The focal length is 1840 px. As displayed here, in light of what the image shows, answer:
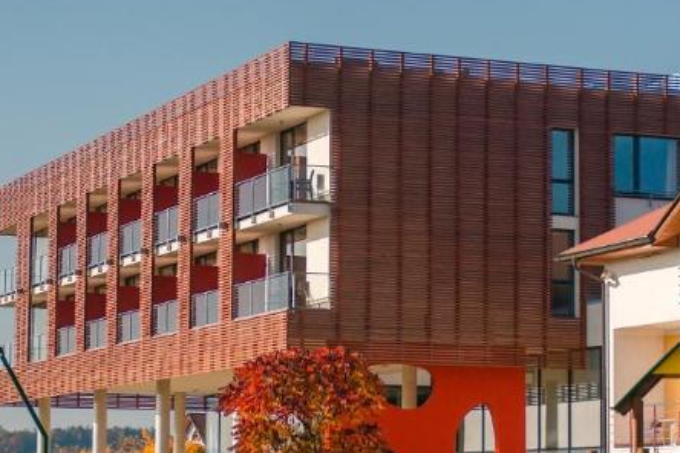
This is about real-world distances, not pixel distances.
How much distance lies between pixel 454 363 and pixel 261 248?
7.65m

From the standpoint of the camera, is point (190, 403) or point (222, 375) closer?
point (222, 375)

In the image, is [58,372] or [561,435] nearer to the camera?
[561,435]

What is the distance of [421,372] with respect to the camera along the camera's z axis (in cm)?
5410

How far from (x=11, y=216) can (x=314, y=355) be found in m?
31.1

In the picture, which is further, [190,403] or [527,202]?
[190,403]

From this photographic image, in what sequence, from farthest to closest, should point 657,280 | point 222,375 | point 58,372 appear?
point 58,372
point 222,375
point 657,280

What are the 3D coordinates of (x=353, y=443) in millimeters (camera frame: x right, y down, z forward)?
(292, 4870, 41308)

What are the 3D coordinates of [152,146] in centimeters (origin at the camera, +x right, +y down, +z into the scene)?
(-587, -251, 5781)

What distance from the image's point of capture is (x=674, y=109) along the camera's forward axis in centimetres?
5142

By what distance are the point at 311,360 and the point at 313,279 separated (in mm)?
7209

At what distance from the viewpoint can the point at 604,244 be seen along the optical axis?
1763 inches

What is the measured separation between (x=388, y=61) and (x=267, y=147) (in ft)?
19.6

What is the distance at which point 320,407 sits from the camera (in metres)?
41.1

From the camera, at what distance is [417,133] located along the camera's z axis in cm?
4830

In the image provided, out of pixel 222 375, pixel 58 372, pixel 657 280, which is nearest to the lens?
pixel 657 280

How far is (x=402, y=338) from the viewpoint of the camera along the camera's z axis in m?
47.4

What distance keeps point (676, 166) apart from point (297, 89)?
1132 cm

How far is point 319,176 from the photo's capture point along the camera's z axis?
4844cm

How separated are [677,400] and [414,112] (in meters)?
10.9

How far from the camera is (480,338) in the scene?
48185 millimetres

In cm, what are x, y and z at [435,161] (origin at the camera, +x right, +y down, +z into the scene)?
(251, -170, 4830)

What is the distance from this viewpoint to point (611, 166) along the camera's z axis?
1985 inches
